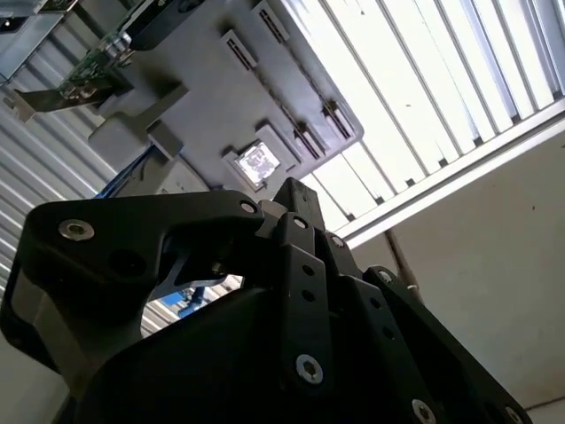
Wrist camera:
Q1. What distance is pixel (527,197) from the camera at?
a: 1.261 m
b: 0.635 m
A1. a

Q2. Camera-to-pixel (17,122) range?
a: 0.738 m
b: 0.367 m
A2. b

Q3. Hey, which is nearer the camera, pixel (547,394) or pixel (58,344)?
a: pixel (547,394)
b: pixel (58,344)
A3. b

